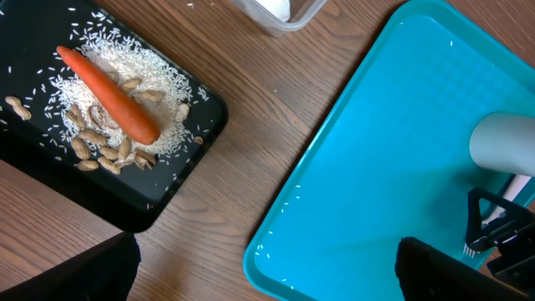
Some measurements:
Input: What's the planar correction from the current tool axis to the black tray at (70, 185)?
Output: Left: 22.4 cm; down: 9.6 cm.
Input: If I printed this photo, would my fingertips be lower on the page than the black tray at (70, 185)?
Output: Yes.
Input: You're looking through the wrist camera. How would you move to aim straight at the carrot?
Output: Left: 16.3 cm; up: 0.2 cm.
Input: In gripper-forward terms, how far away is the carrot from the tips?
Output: About 20.3 cm.
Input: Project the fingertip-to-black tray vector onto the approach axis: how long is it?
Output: About 18.5 cm.
